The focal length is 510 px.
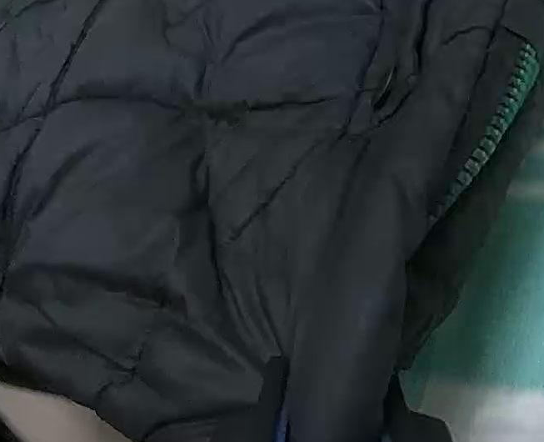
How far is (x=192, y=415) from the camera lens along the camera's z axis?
0.128 metres

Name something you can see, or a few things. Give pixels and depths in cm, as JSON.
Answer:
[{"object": "jacket", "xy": [238, 76], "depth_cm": 17.7}]

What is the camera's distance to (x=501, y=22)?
0.130 metres

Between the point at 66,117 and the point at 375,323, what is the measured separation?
170 mm

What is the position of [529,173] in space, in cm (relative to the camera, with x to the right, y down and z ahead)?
(9.3, -1.8, 17.1)

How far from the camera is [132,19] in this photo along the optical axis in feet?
0.719

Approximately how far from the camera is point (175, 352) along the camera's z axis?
0.443 feet

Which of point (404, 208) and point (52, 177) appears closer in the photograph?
point (404, 208)

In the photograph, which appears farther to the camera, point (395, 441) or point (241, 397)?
point (241, 397)

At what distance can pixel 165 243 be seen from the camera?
152 mm

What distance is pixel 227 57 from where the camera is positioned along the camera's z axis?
0.184m

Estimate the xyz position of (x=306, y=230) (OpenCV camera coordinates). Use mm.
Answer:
(9, 3, 137)

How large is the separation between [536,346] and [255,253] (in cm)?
9.5

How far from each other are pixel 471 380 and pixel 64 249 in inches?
5.62

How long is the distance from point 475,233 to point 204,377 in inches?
3.14

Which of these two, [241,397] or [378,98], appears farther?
[378,98]

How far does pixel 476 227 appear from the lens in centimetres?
12.8

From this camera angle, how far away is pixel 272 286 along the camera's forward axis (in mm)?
134
